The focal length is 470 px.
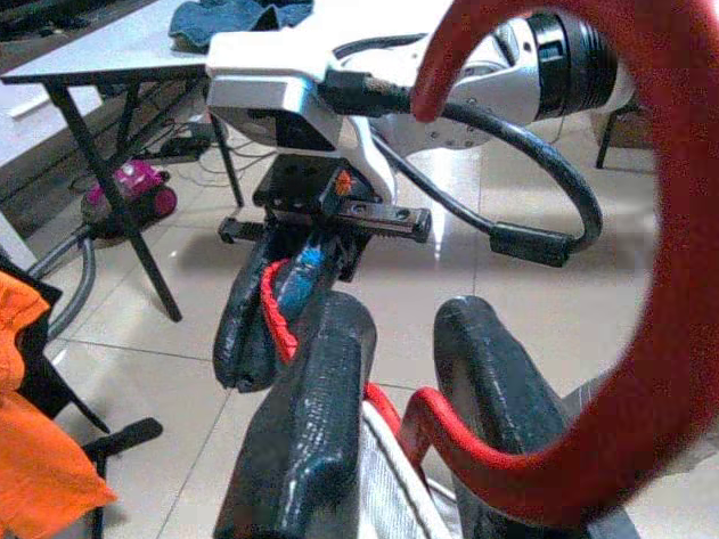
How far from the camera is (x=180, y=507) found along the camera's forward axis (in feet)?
2.814

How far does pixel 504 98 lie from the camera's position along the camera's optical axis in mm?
227

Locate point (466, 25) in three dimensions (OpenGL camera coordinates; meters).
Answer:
(0.017, 0.038, -0.071)

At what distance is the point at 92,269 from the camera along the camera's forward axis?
1334 millimetres

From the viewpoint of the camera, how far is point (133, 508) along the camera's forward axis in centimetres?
86.0

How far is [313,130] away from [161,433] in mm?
972

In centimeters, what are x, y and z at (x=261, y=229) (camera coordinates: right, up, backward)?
(-4.5, 1.8, -21.3)

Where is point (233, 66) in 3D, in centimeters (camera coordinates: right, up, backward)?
(-4.2, 6.7, -15.2)

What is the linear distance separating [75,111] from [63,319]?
0.573 meters

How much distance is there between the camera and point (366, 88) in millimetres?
151

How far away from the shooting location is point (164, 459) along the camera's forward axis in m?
0.921

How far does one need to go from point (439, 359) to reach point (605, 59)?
20.1 centimetres

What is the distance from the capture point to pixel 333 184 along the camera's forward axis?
19.3 centimetres

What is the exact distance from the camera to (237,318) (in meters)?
0.167

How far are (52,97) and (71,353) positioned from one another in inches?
23.71

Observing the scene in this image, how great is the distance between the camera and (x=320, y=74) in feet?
0.495

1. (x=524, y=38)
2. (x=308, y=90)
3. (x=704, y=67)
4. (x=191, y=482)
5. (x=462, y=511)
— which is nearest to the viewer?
(x=704, y=67)

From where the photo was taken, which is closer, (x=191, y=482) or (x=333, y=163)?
(x=333, y=163)

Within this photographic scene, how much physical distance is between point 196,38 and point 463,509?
901mm

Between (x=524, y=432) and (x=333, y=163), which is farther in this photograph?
(x=333, y=163)

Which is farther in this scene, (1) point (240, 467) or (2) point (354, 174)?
(2) point (354, 174)

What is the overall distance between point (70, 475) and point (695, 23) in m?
0.862

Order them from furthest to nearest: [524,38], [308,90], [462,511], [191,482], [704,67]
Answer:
[191,482] > [524,38] > [308,90] > [462,511] > [704,67]
